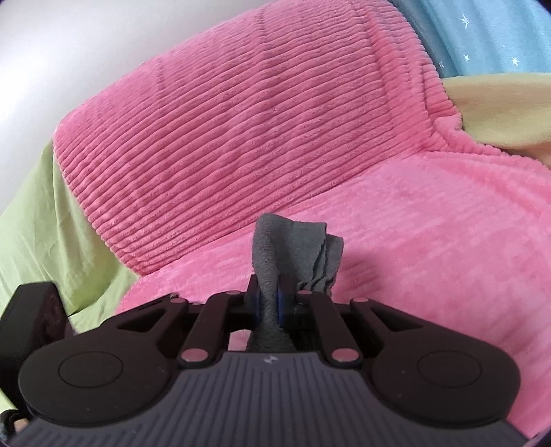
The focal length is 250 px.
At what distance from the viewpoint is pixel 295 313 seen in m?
0.094

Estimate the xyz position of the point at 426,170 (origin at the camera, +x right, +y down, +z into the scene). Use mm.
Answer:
(287, -97, 399)

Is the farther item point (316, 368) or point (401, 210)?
point (401, 210)

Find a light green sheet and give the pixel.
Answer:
(37,220)

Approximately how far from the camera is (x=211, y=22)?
528 mm

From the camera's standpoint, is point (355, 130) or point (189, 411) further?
point (355, 130)

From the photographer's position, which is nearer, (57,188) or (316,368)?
(316,368)

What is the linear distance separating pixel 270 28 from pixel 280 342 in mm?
551

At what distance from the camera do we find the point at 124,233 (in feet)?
1.632

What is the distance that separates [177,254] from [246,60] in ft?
1.412

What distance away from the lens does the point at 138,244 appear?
510 mm

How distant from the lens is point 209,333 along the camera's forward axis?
0.221ft

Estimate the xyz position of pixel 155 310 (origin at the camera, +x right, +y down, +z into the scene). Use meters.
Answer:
(-0.039, 0.030, 0.078)

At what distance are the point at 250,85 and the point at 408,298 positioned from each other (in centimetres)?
44.1

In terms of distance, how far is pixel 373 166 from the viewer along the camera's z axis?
50.4cm

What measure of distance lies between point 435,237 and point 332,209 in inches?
8.19

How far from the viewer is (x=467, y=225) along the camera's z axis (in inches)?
9.30

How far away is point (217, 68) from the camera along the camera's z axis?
423 mm
